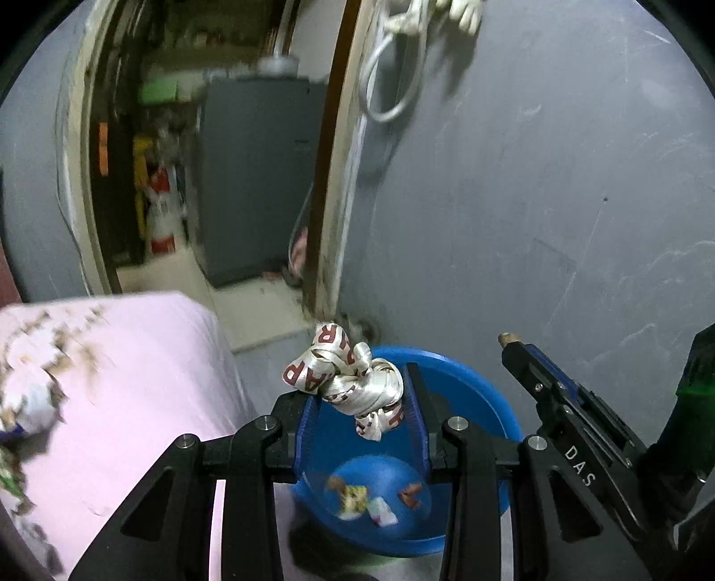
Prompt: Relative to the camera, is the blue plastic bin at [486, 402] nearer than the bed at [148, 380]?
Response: no

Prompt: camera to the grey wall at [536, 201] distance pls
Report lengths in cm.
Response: It's about 43.9 cm away.

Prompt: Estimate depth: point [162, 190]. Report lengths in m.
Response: Approximately 1.068 m.

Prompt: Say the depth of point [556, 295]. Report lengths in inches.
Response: It's 17.8 in away.

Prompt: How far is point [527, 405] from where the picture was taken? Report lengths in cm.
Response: Its depth is about 54.4 cm.

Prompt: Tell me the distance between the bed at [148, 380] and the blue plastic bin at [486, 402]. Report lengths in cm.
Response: Close to 36.9 cm.

